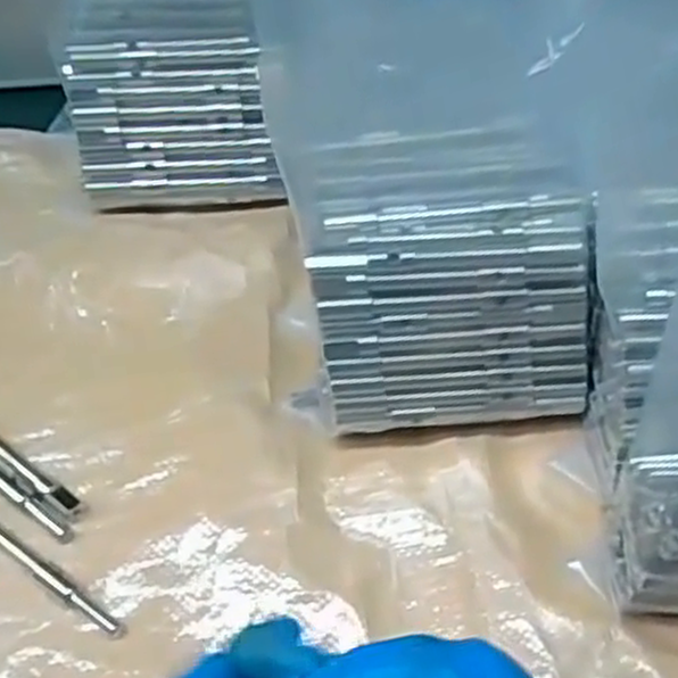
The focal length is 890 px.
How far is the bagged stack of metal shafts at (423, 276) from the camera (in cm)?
40.8
